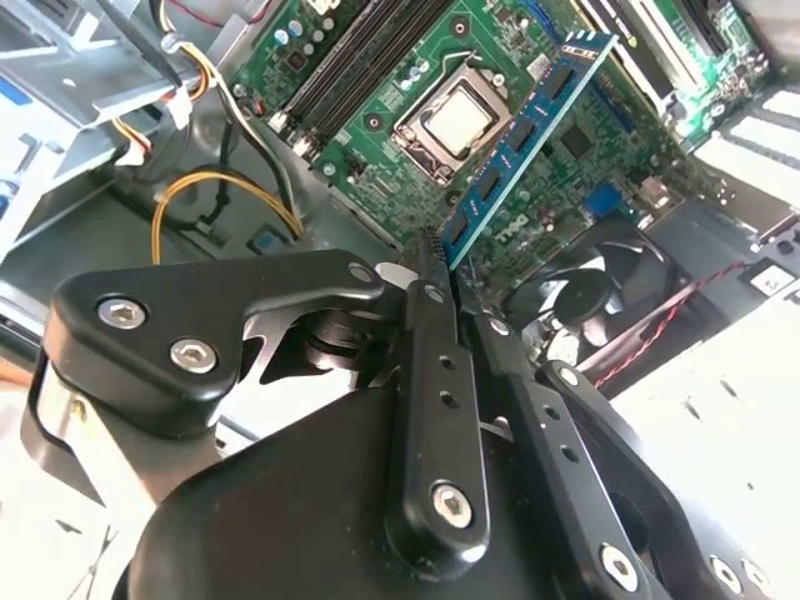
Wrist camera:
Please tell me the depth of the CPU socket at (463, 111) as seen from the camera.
30.8 centimeters
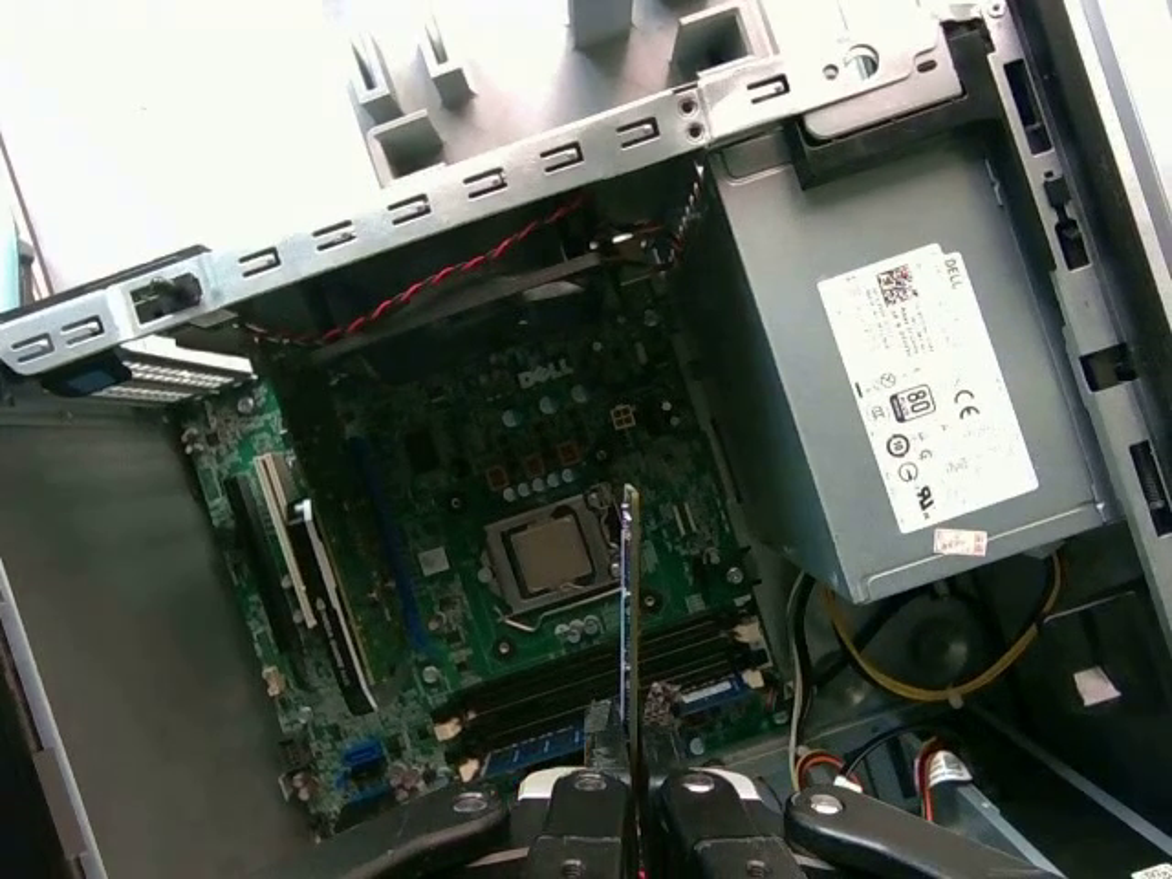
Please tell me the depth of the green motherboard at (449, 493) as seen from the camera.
35.4 centimeters
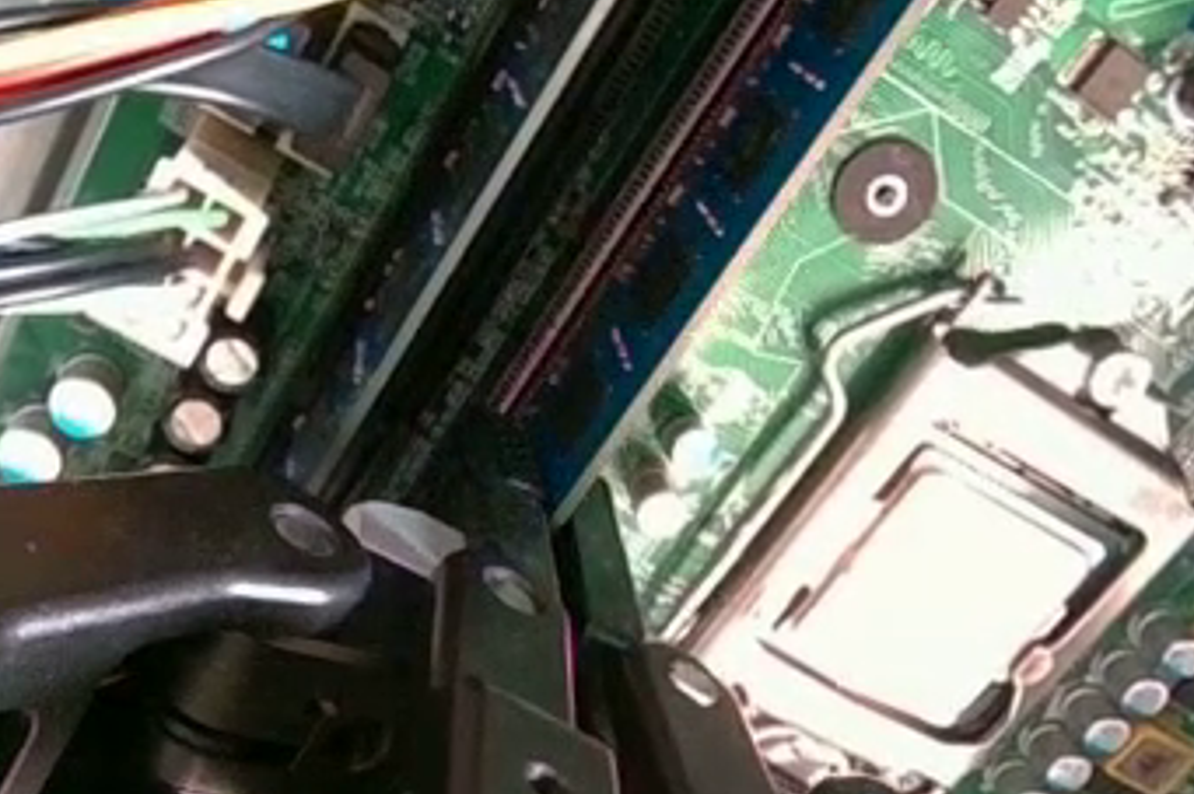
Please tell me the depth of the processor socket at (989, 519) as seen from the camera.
17.3 centimeters
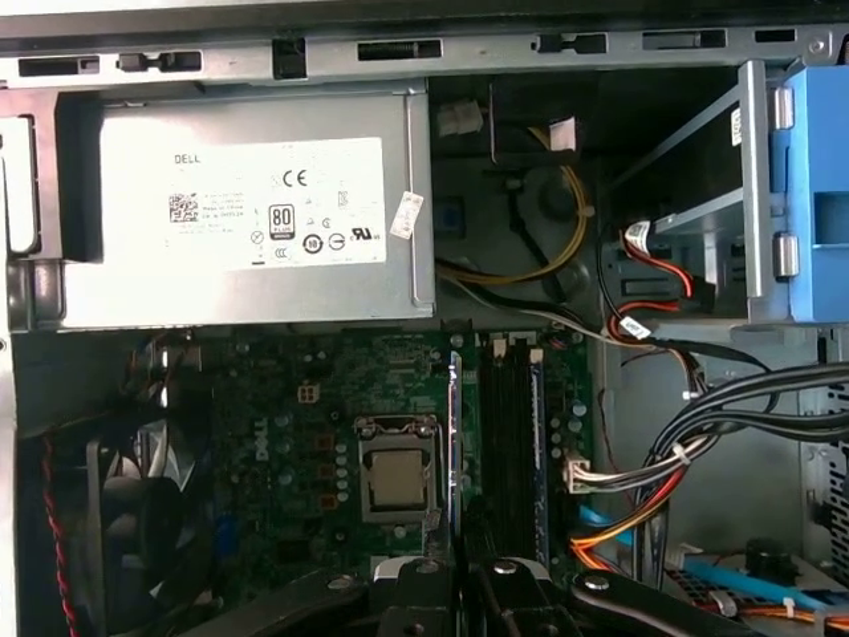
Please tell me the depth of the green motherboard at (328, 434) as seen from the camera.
31.8 centimeters
